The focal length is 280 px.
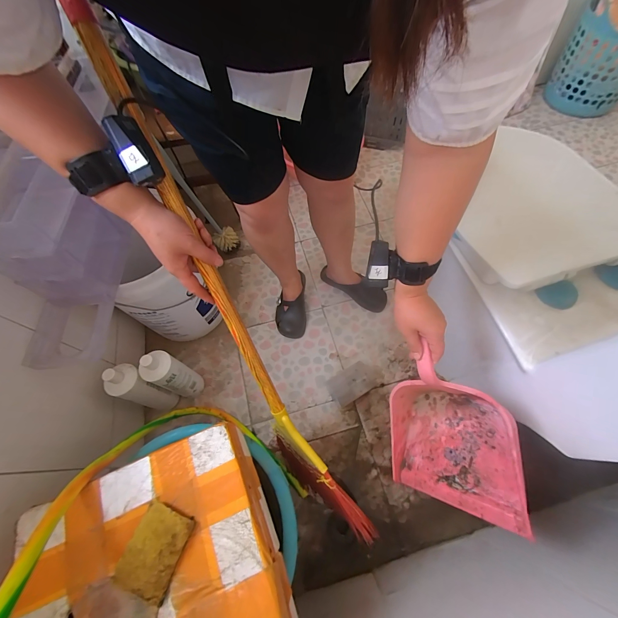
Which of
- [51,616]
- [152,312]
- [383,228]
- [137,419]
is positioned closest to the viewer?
[51,616]

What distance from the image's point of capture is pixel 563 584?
465 mm

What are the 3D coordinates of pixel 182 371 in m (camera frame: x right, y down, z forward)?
(-0.322, 0.159, 0.727)

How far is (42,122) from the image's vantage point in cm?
28.2

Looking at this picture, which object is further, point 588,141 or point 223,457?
point 588,141

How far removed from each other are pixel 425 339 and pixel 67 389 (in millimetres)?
781

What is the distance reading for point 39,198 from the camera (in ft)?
1.404

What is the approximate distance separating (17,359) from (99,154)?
48.5cm

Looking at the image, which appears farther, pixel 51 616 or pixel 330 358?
pixel 330 358

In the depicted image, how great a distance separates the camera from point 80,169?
301 mm

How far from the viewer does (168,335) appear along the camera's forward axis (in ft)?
2.885

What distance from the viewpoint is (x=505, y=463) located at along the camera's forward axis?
488 millimetres

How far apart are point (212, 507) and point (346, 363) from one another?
0.574m

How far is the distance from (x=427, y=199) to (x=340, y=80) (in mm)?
232

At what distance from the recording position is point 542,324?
0.504 m

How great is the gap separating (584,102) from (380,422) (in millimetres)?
1732

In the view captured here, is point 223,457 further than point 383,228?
No

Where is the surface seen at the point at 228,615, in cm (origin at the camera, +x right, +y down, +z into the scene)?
(-9.4, 35.6, 33.1)

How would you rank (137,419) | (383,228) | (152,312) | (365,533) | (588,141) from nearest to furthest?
1. (365,533)
2. (152,312)
3. (137,419)
4. (383,228)
5. (588,141)

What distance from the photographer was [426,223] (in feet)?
1.181

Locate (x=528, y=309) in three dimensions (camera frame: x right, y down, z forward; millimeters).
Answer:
(398, 1, 517)

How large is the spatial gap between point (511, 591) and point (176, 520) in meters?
0.557

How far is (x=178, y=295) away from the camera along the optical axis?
715mm
